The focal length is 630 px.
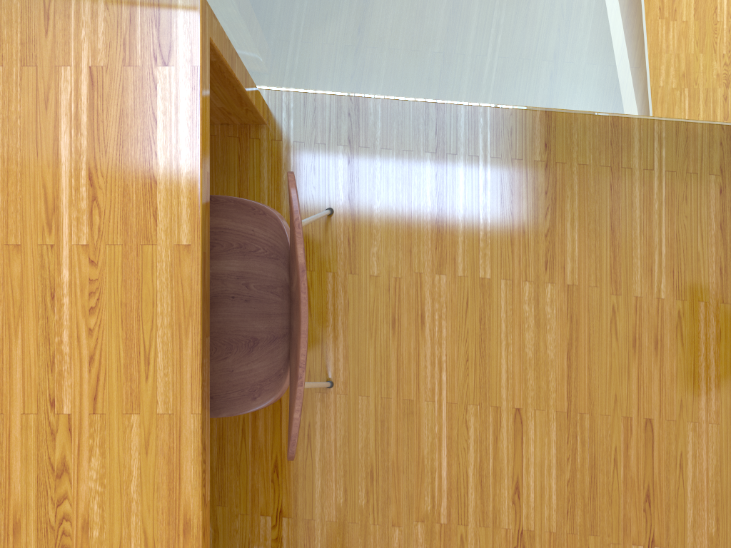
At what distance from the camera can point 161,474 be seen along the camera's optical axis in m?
0.90

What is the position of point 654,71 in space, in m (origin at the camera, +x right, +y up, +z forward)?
(0.54, 0.38, 1.18)

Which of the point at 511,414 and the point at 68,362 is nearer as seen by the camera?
the point at 68,362

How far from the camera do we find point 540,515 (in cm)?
150

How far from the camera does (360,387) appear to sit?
150cm

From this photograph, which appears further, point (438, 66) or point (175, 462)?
point (438, 66)

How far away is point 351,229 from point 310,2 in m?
0.60

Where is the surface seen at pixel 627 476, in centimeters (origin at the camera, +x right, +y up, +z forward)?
(62, -48, 150)

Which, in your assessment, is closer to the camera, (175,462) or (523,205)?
(175,462)

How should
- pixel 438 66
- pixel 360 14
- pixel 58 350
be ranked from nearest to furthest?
pixel 58 350
pixel 360 14
pixel 438 66

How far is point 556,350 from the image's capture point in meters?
1.50

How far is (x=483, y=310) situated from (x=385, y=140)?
0.46m

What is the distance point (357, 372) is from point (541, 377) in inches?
17.2

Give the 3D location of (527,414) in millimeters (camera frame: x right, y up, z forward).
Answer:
(384, -333, 1504)

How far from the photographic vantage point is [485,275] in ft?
4.93

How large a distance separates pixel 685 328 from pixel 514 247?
45 cm

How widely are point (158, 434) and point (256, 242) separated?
0.38 m

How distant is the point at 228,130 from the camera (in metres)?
1.50

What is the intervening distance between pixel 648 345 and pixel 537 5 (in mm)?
902

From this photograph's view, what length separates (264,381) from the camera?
112 centimetres

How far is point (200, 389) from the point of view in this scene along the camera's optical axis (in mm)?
900

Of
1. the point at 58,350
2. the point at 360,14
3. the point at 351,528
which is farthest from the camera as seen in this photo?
the point at 351,528

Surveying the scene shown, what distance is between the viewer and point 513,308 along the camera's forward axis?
1504 mm
